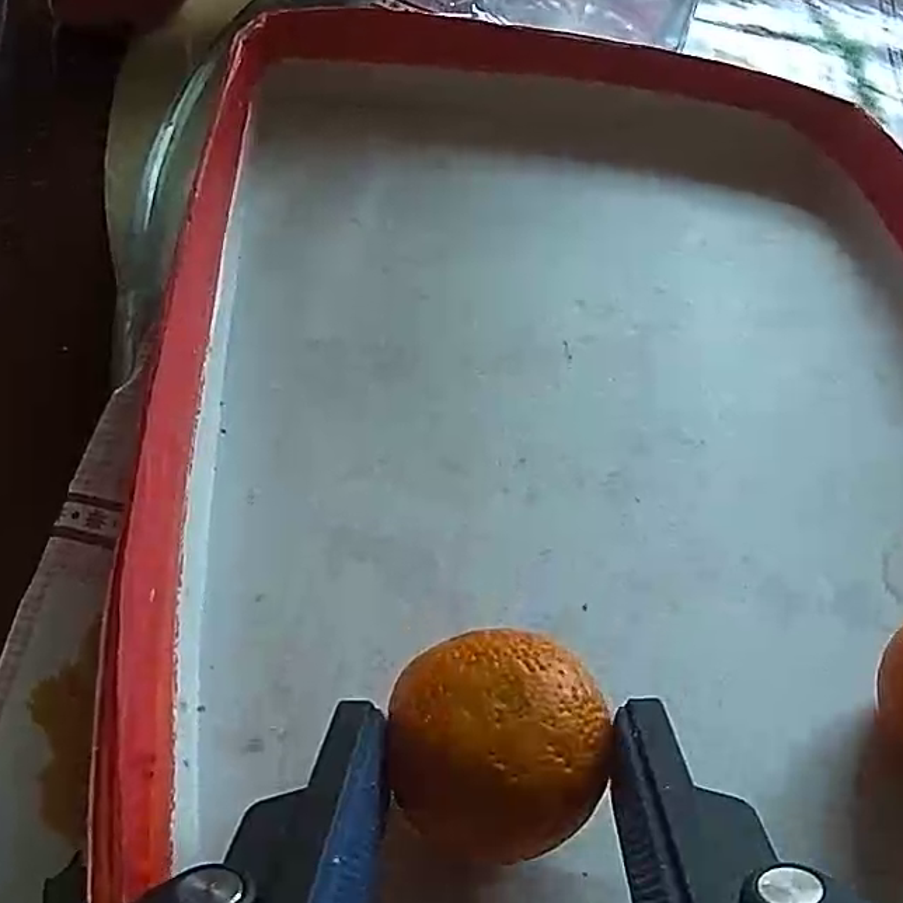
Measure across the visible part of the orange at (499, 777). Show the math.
Physical span ≈ 3.4 cm
Endpoints: (499, 628), (499, 865)
Apparent span = 865 - 628 = 237 px
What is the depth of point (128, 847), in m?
0.097
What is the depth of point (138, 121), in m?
0.275
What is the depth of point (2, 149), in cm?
25.9
